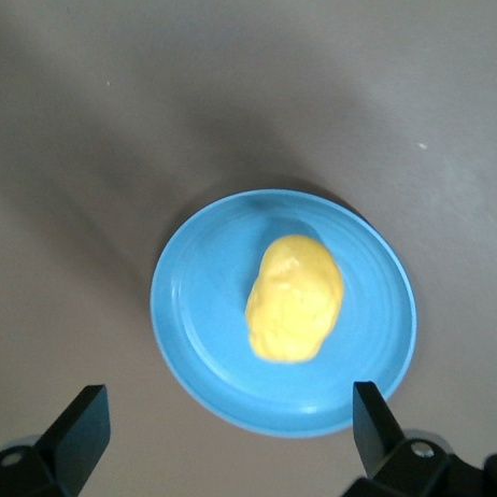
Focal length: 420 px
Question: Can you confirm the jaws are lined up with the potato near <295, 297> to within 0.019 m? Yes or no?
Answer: no

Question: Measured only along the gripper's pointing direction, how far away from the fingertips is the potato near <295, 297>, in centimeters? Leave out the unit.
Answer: 10.8

